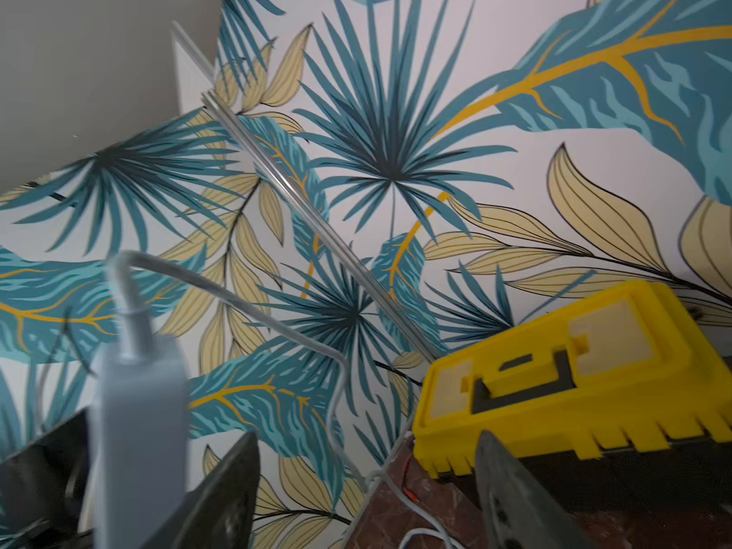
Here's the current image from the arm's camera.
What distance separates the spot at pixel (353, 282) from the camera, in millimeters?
Roughly 906 mm from the viewpoint.

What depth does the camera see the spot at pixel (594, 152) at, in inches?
About 16 in.

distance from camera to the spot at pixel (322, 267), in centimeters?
I'd say 87 cm.

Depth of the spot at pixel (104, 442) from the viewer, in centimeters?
I'd say 10 cm.

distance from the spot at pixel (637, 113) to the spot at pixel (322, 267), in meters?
Around 0.69 m.

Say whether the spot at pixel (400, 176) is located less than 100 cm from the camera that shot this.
Yes.

